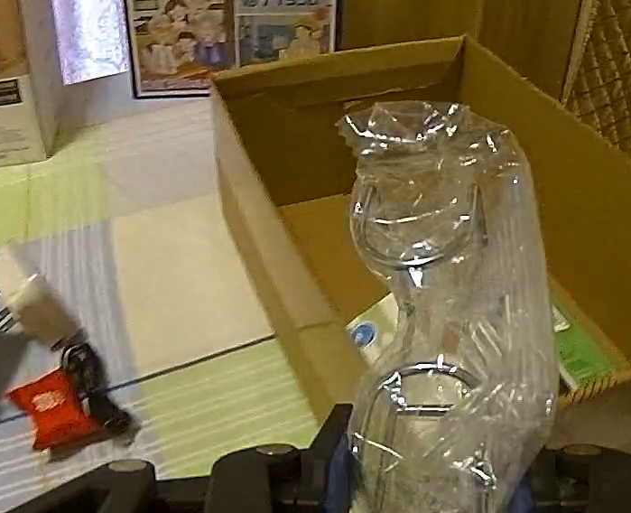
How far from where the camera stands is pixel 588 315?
0.459m

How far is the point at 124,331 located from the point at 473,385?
0.381 m

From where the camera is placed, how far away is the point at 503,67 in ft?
1.577

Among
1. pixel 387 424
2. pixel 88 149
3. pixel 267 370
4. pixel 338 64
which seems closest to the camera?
pixel 387 424

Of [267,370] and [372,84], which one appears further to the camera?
[372,84]

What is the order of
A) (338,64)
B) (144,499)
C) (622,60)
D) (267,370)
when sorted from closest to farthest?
(144,499)
(267,370)
(338,64)
(622,60)

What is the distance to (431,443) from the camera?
0.118m

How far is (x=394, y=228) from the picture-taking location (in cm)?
13.9

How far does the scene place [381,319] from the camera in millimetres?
397

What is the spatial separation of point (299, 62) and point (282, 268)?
0.196 m

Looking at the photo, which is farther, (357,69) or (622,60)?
(622,60)

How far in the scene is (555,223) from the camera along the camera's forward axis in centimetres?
47.2

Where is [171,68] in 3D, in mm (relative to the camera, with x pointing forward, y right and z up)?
(692, -159, 198)

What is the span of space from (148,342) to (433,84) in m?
0.301

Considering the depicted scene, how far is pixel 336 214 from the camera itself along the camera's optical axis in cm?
55.2

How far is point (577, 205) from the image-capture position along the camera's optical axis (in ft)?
1.444

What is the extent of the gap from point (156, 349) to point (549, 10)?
2.737ft

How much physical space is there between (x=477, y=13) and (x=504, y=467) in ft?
3.030

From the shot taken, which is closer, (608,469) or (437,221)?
(608,469)

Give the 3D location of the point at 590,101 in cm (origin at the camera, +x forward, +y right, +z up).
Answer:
(92.6, 40.4, 23.4)

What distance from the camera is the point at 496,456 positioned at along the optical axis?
0.112 meters

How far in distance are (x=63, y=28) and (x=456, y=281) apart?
5.137 ft

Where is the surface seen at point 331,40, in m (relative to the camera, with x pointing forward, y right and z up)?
(0.672, 0.012, 0.222)
